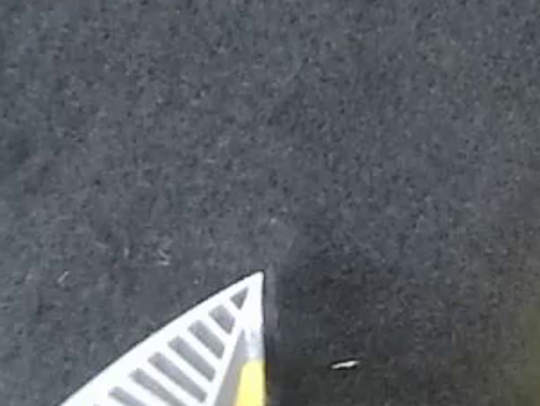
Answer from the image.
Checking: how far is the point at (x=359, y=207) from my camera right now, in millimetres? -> About 144mm
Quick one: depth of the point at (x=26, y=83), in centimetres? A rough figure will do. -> About 14cm
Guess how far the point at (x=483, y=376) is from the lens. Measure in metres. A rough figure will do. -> About 0.14m
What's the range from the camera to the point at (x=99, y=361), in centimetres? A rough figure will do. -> About 14cm
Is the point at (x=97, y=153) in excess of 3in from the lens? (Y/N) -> Y
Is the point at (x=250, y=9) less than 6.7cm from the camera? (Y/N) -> N
